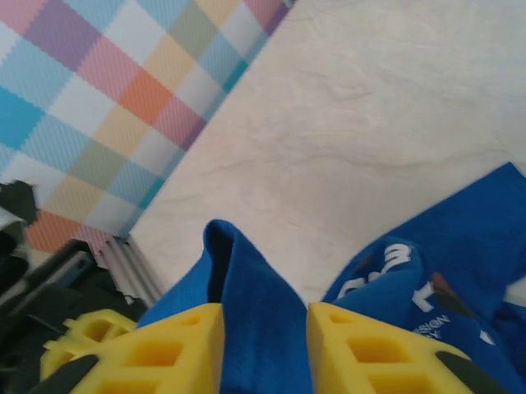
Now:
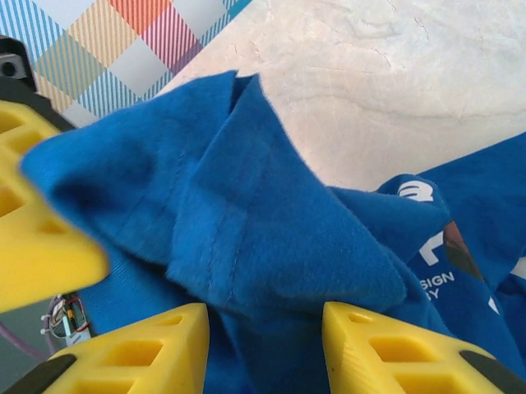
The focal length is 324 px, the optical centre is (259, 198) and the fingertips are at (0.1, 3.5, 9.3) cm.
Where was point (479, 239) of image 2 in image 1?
[470, 273]
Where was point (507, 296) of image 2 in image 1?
[503, 322]
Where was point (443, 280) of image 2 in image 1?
[439, 322]
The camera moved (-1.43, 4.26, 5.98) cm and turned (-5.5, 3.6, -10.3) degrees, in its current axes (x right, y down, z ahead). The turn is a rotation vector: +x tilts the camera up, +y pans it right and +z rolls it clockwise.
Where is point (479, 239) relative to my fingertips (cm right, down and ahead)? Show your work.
In image 1: (470, 273)
Lens distortion: small
Without the rotation = (470, 273) rotated by (5.5, -3.6, 10.3) degrees = (425, 271)
Disparity in x = 425 - 479 = -54 px
Pixels from centre = 425 - 259 = 166 px
Depth = (focal length * move right - pixels from centre * move ahead) / disparity = (324 * (-1.43) - 166 * 5.98) / (-54) = (-463.32 - 992.68) / (-54) = -1456 / (-54) = 27.0 cm
Right of the camera ~ 18.6 cm
Down from the camera ~ 3.5 cm
Offset = (right, down, depth) - fingertips = (18.6, 3.5, 27.0) - (0.1, 3.5, 9.3) = (18.5, 0.0, 17.7) cm
Would closing now pinch that exact spot? no
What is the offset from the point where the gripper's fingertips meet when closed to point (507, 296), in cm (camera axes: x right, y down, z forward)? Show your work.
In image 1: (503, 322)
Lens distortion: small
Without the rotation = (503, 322) rotated by (5.5, -3.6, 10.3) degrees = (444, 320)
Disparity in x = 444 - 507 = -63 px
Pixels from centre = 444 - 259 = 185 px
Depth = (focal length * move right - pixels from centre * move ahead) / disparity = (324 * (-1.43) - 185 * 5.98) / (-63) = (-463.32 - 1106.3) / (-63) = -1569.62 / (-63) = 24.9 cm
Right of the camera ~ 19.3 cm
Down from the camera ~ 7.7 cm
Offset = (right, down, depth) - fingertips = (19.3, 7.7, 24.9) - (0.1, 3.5, 9.3) = (19.2, 4.2, 15.6) cm
Would closing now pinch that exact spot? no
